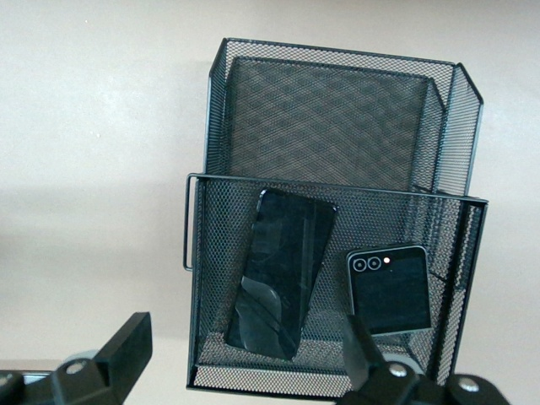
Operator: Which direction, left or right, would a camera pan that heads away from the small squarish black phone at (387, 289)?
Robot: Left
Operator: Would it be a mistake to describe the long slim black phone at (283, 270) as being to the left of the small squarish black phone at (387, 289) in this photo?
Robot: No
